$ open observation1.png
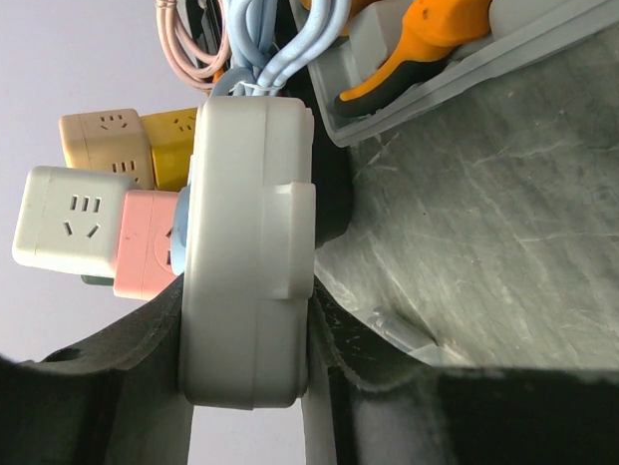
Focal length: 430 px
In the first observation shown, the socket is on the left.
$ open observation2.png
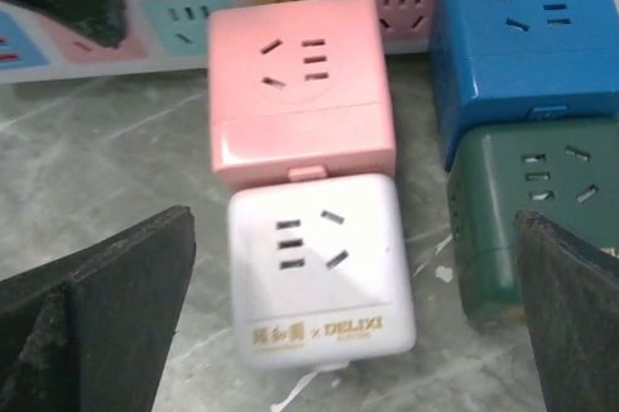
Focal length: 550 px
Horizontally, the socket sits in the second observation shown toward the right.
